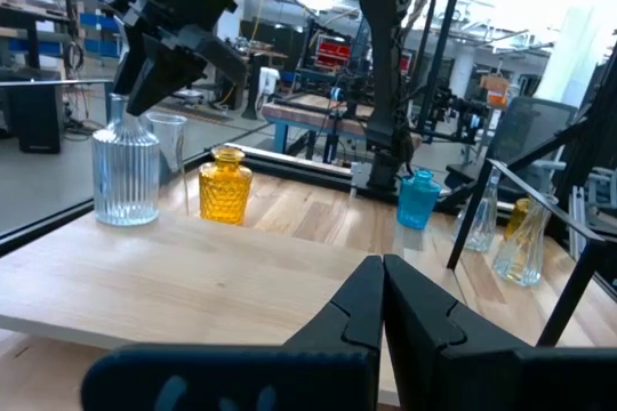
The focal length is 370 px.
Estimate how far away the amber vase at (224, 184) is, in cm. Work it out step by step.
Physical size: about 6.7 cm
Opposite edges: (199, 179), (248, 189)
Size in the image = sqrt((248 - 199)^2 + (189 - 179)^2) = 50 px
Distance = focal length * physical size / size in the image = 370 * 6.7 / 50 = 49.6 cm
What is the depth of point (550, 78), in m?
3.56
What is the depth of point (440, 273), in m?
0.52
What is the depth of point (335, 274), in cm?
37.5
